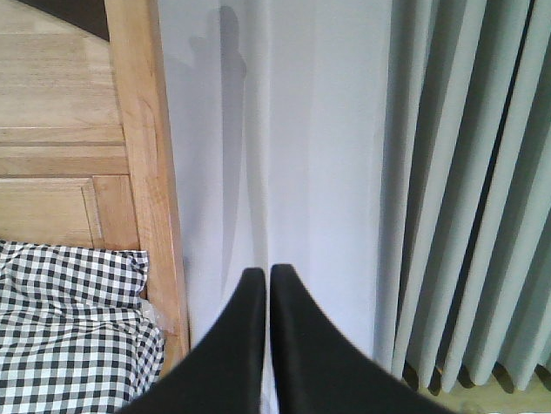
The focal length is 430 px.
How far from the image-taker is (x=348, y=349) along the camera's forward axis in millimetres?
80

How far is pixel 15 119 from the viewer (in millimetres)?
681

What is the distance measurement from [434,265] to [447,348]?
0.273 m

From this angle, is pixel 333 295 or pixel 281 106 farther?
pixel 333 295

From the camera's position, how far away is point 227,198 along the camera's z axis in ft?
2.873

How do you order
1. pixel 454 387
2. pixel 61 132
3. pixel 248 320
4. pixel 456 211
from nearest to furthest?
pixel 248 320 → pixel 61 132 → pixel 456 211 → pixel 454 387

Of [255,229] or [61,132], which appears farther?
[255,229]

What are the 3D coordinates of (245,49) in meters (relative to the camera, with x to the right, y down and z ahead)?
(-0.052, -0.278, 0.749)

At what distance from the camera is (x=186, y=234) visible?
2.878 feet

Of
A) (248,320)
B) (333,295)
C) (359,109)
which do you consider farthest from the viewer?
(333,295)

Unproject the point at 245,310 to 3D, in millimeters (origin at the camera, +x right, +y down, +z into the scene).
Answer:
(-6, 22, 93)

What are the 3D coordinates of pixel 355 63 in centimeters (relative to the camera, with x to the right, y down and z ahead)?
(14.3, -25.6, 76.2)

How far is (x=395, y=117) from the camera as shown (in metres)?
0.885

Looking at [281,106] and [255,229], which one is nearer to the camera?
[281,106]

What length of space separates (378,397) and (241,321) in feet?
0.110

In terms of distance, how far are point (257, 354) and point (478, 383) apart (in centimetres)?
137.5

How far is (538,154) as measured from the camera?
3.104ft

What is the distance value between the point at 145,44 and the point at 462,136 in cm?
68.6

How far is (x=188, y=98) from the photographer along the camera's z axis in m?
0.795

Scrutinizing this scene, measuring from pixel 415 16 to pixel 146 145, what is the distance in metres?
0.539

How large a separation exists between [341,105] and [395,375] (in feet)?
2.582

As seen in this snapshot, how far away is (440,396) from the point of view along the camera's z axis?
4.099 feet

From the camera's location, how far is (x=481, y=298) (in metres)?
1.149
